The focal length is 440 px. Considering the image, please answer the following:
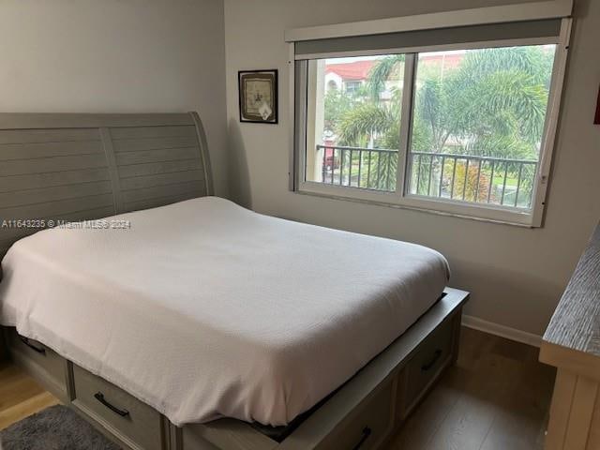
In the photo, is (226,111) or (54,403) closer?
(54,403)

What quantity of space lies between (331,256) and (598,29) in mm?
1808

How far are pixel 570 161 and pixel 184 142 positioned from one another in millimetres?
2552

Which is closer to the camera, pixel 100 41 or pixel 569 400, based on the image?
pixel 569 400

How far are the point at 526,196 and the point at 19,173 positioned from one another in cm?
303

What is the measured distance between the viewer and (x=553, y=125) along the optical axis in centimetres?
246

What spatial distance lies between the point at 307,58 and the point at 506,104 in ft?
4.71

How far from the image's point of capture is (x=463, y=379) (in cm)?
241

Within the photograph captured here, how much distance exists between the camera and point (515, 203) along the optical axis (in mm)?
2855

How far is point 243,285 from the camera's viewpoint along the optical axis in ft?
6.27

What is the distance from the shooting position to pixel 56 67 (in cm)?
270

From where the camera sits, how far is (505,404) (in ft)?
7.22

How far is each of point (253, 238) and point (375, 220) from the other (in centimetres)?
107

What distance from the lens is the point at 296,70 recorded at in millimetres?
3412

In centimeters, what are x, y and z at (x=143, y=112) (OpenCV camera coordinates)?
(-114, -83, 322)

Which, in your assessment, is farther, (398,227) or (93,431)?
(398,227)

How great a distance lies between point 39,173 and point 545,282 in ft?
9.98

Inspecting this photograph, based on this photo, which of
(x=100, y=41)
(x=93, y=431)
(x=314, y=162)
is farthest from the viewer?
(x=314, y=162)

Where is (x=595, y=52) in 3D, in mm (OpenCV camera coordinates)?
(1544, -898, 2305)

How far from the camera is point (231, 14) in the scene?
3.67 m

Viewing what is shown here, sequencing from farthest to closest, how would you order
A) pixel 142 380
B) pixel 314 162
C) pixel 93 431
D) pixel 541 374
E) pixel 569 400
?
1. pixel 314 162
2. pixel 541 374
3. pixel 93 431
4. pixel 142 380
5. pixel 569 400

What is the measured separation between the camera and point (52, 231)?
7.91ft

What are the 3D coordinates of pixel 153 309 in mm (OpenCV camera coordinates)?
(-565, 327, 1701)
